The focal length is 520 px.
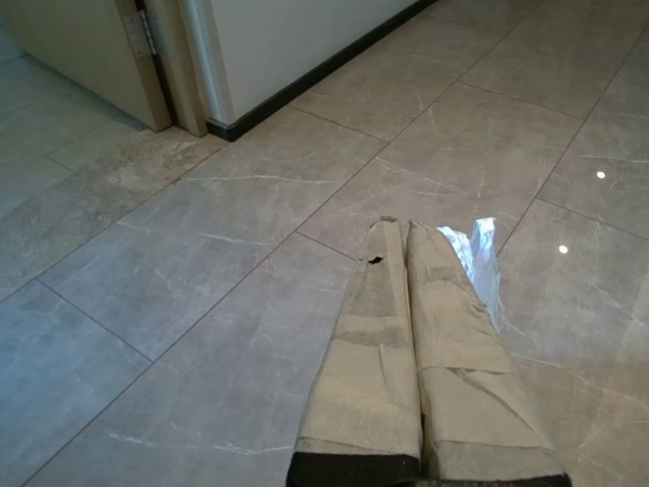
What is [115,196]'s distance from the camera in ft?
4.187

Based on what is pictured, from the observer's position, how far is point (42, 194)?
1.298 meters

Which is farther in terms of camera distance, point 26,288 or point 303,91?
point 303,91

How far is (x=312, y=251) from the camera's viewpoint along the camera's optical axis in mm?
1106

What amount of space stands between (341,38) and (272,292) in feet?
3.296

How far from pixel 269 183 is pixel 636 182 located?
35.64 inches

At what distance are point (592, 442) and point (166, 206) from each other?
100.7 cm

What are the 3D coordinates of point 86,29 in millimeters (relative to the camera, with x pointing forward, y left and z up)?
(1403, 628, 565)

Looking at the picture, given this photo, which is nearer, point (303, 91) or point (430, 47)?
point (303, 91)

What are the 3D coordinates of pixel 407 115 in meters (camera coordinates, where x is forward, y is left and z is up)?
(1.475, -0.240, 0.368)

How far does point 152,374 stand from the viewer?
35.89 inches

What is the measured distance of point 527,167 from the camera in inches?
50.22

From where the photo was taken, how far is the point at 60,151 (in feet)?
4.697

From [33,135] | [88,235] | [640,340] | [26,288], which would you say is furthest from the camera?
[33,135]

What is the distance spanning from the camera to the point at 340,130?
1438 millimetres

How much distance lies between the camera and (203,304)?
1.016m

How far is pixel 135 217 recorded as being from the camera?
47.98 inches

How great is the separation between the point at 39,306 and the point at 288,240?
0.514m

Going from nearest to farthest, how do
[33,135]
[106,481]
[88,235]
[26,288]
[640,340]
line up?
[106,481], [640,340], [26,288], [88,235], [33,135]

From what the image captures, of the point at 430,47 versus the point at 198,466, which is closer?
the point at 198,466

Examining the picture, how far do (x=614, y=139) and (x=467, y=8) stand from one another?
0.953 metres

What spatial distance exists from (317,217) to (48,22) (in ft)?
3.438

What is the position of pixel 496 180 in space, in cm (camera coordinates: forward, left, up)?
(124.5, -42.6, 15.5)
